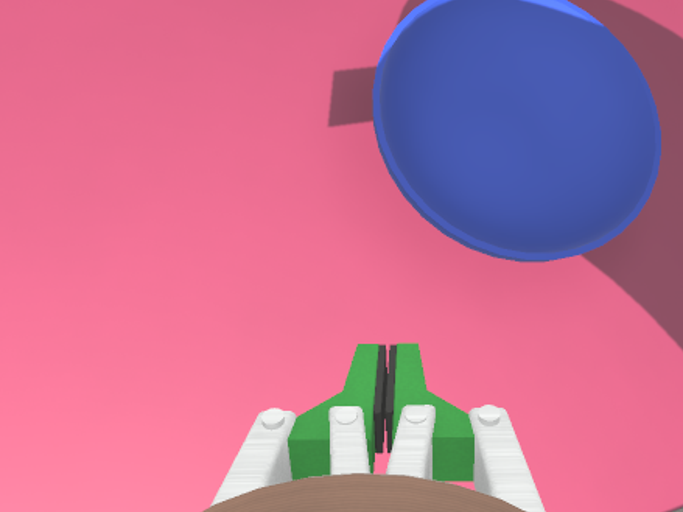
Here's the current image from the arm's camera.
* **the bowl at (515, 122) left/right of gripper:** Right
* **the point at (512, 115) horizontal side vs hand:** Right
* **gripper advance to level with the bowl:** 206 mm
